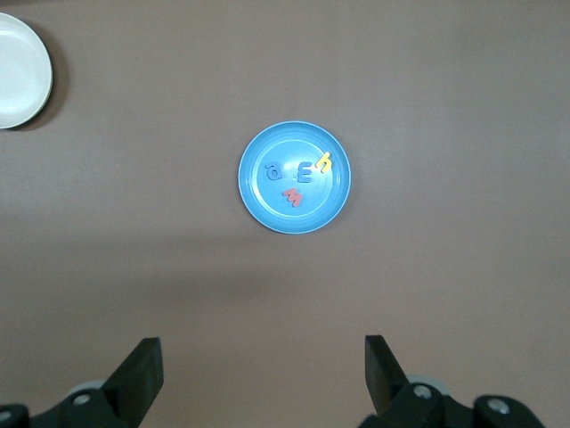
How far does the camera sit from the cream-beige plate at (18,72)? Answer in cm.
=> The cream-beige plate at (18,72) sits about 61 centimetres away.
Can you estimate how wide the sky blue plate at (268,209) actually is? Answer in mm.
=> Something like 198 millimetres.
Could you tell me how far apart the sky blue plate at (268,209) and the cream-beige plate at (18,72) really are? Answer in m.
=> Straight line: 0.51 metres.
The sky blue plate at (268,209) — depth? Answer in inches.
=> 25 inches.
